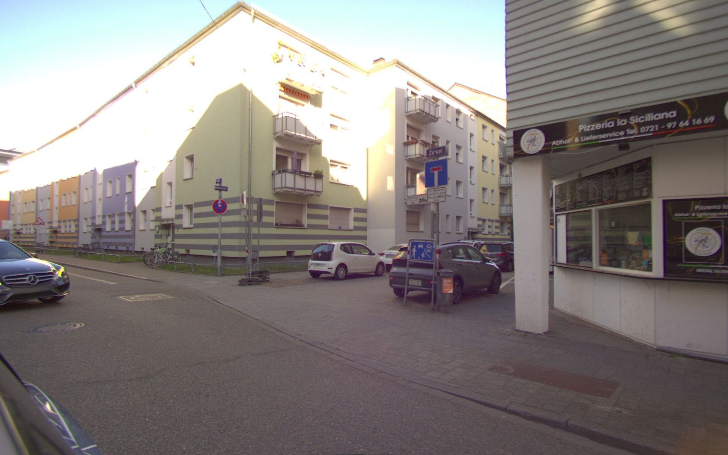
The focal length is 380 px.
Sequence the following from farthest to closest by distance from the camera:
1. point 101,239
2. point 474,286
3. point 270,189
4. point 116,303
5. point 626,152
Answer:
point 101,239, point 270,189, point 474,286, point 116,303, point 626,152

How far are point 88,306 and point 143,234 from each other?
19739 mm

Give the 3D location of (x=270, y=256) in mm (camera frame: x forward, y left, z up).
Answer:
(19054, 4413, -1461)

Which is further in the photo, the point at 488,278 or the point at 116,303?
the point at 488,278

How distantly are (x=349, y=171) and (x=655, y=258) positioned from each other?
63.4 feet

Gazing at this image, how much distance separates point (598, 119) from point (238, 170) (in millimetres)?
15479

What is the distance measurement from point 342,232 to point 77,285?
13467mm

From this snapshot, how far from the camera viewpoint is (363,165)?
2466 cm

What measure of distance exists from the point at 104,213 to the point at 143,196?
860 cm

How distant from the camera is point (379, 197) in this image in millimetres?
24176

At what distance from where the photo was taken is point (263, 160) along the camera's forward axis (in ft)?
61.8

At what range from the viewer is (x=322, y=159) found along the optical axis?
72.0ft

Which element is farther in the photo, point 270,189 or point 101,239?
point 101,239

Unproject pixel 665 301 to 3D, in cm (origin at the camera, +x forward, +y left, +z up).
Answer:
(538, -437, -104)

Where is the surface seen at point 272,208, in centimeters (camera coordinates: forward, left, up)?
(1920, 434, 88)

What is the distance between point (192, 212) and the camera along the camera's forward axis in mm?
22038

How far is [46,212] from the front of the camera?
44.2 metres

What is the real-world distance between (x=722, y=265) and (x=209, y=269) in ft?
56.2

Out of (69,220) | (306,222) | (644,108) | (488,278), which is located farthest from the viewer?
(69,220)

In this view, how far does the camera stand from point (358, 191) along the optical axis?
24313 mm

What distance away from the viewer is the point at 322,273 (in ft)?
48.5

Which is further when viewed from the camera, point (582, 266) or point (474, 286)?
point (474, 286)

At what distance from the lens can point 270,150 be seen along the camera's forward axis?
62.9 ft
